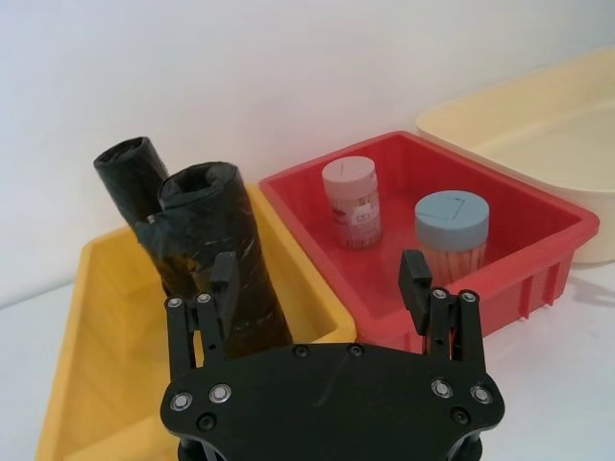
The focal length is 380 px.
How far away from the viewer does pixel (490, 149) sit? About 20.4in.
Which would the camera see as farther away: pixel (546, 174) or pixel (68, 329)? It would be pixel (546, 174).
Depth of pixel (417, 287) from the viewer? About 6.4in.
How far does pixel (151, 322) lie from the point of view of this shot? Pixel (151, 322) sits about 14.6in away.
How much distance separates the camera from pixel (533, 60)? Somewhere near 21.2in.
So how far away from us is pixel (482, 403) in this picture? Approximately 4.2in.
